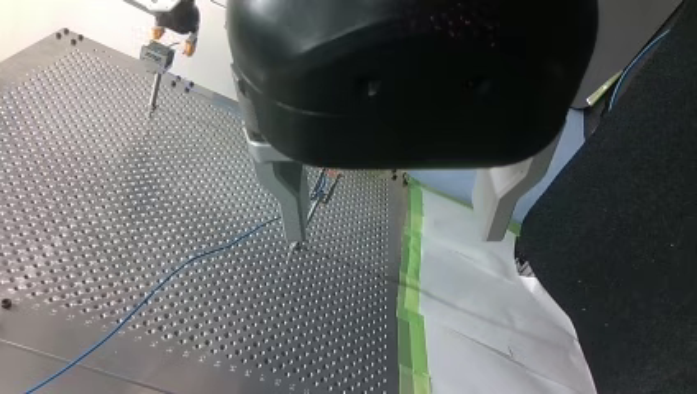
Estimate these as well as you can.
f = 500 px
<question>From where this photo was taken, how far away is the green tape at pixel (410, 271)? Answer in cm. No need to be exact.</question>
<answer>93 centimetres</answer>
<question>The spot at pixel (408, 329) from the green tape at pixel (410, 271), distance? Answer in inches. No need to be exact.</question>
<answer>6 inches</answer>
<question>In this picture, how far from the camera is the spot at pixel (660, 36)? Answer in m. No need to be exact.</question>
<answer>1.34 metres</answer>
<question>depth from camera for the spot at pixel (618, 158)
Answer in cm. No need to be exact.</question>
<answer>99 centimetres</answer>
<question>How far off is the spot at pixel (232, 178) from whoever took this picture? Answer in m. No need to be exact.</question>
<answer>0.92 metres</answer>
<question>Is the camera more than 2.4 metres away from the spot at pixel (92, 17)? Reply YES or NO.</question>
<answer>NO</answer>
